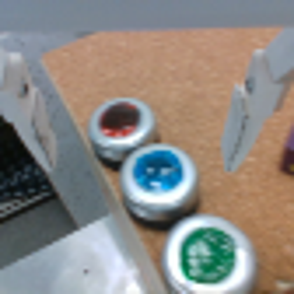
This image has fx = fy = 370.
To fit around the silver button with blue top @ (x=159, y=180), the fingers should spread 64 mm.
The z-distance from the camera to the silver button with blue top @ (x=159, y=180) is 304 mm.
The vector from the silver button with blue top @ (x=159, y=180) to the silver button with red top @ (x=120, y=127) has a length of 74 mm.
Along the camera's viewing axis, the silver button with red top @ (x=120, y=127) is 350 mm out.
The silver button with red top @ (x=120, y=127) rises 40 mm from the table.
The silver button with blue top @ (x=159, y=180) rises 43 mm from the table.
